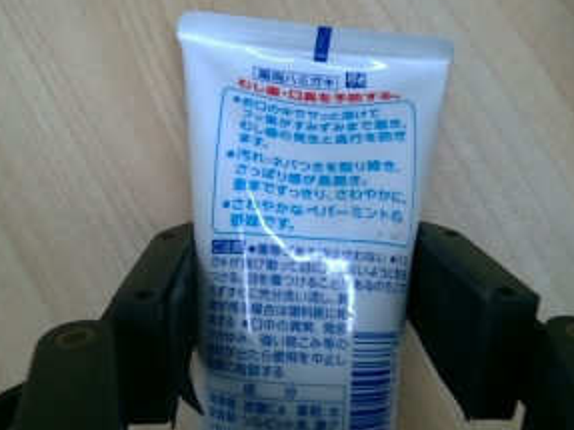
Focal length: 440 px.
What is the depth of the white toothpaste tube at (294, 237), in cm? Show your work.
True span ~ 4.1 cm
Edge pixels: (194, 237), (416, 237)
Apparent span = 416 - 194 = 222 px
Depth = focal length * true span / apparent span = 440 * 4.1 / 222 = 8.1 cm
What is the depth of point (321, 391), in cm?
7.6
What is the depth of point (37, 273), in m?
0.108
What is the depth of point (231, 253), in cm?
7.8
